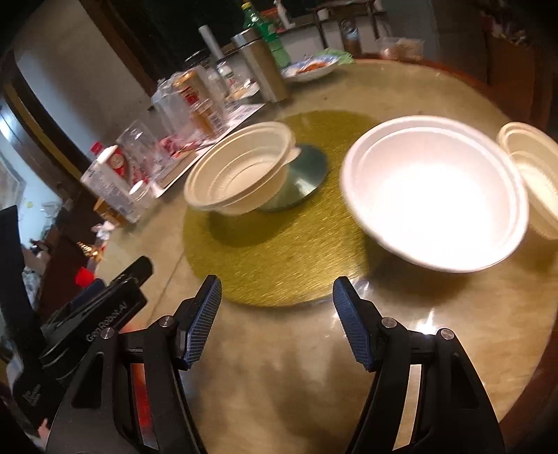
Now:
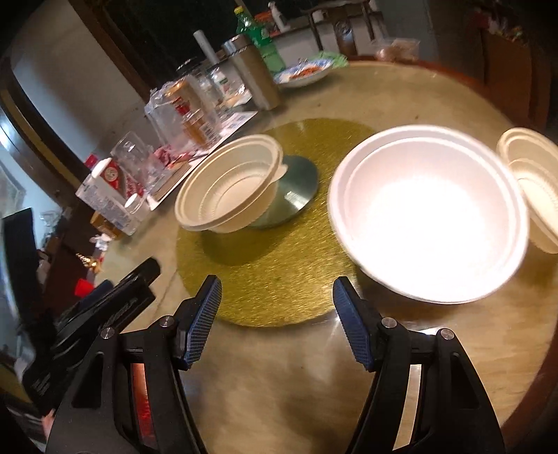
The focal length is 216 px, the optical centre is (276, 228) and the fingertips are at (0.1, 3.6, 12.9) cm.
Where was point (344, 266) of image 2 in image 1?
[354, 245]
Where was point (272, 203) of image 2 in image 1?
[281, 187]
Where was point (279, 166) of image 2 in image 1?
[291, 150]
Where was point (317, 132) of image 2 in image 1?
[325, 123]
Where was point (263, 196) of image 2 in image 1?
[274, 180]
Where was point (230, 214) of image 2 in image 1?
[240, 195]
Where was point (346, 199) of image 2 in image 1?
[359, 177]
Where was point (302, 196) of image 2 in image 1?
[311, 182]
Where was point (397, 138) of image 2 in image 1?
[404, 126]
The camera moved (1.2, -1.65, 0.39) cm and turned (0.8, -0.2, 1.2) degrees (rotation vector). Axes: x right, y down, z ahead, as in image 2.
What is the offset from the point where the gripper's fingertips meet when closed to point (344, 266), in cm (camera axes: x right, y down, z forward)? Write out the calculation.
Match in image 1: (354, 245)
Lens distortion: small
Without the rotation = (354, 245) rotated by (-0.8, 0.2, -1.2) degrees = (355, 246)
Disparity in y = 246 - 266 = -20 px
Pixels from centre = 246 - 228 = 18 px
Depth = (focal length × move down - pixels from centre × move ahead) / disparity = (216 × (-1.65) - 18 × 0.39) / (-20) = (-356.4 - 7.02) / (-20) = -363.42 / (-20) = 18.2 cm
Right of the camera ≈ 5.9 cm
Down from the camera ≈ 3.4 cm
From the fingertips = (right, down, depth) - fingertips = (5.9, 3.4, 18.2) - (0.1, 3.6, 12.9) = (5.8, -0.2, 5.3) cm
Between the fingers? no
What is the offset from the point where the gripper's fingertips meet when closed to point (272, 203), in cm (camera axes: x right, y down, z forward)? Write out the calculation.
Match in image 1: (281, 187)
Lens distortion: small
Without the rotation = (281, 187) rotated by (-0.8, 0.2, -1.2) degrees = (281, 190)
Disparity in y = 190 - 203 = -13 px
Pixels from centre = 190 - 228 = -38 px
Depth = (focal length × move down - pixels from centre × move ahead) / disparity = (216 × (-1.65) - (-38) × 0.39) / (-13) = (-356.4 - (-14.82)) / (-13) = -341.58 / (-13) = 26.3 cm
Right of the camera = (x - centre x) × depth / focal length = (272 - 276) × 26.3 / 216 = -0.5 cm
Down from the camera = (y - centre y) × depth / focal length = (203 - 228) × 26.3 / 216 = -3.0 cm
From the fingertips = (right, down, depth) - fingertips = (-0.5, -3.0, 26.3) - (0.1, 3.6, 12.9) = (-0.6, -6.6, 13.4) cm
Between the fingers? no
